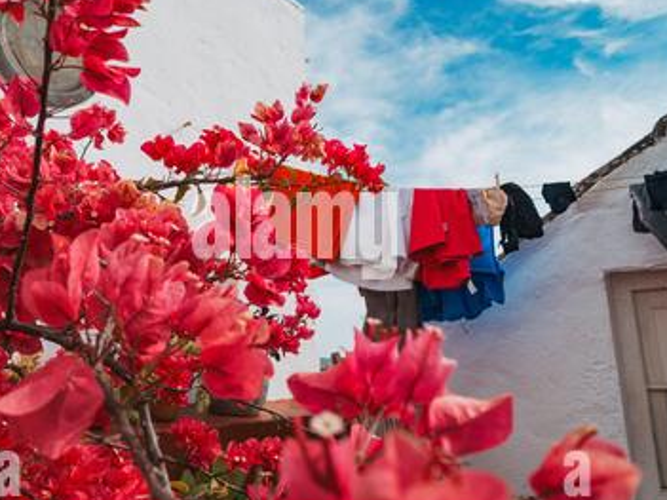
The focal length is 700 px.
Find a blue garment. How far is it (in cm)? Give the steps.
Location: (472, 291)
Opposite edges: (424, 322), (498, 261)
Size in pixels = √((498 − 424)² + (322 − 261)²) = 96 px
Actual size ≈ 48.5 cm
Distance = focal length × actual size / size in pixels = 700 × 48.5 / 96 = 353.6 cm
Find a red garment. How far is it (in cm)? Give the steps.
Location: (443, 238)
Opposite edges: (439, 191), (447, 288)
Size in pixels = √((447 − 439)² + (288 − 191)²) = 97 px
Actual size ≈ 47.8 cm
Distance = focal length × actual size / size in pixels = 700 × 47.8 / 97 = 344.9 cm
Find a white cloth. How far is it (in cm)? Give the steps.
Location: (379, 244)
Opposite edges: (367, 288), (390, 191)
Size in pixels = √((390 − 367)² + (288 − 191)²) = 100 px
Actual size ≈ 50.1 cm
Distance = focal length × actual size / size in pixels = 700 × 50.1 / 100 = 350.7 cm
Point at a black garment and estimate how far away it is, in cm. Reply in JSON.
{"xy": [664, 223], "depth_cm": 322.3}
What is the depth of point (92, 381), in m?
0.997
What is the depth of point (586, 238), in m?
3.594
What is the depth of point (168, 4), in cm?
356.8
